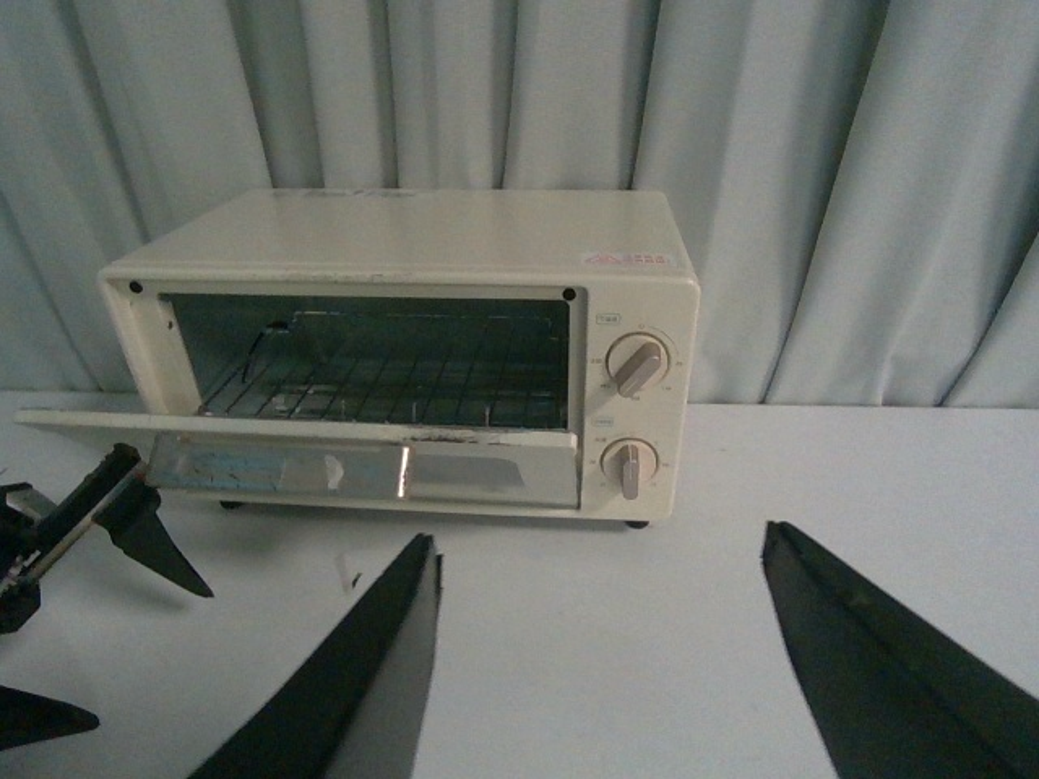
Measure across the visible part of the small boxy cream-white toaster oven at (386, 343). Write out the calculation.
Physical span ≈ 35.0 cm
Edge pixels: (117, 329), (689, 359)
Apparent span = sqrt((689 - 117)^2 + (359 - 329)^2) = 573 px
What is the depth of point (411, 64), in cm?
47.2
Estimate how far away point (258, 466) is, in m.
0.310
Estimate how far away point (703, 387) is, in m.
0.627
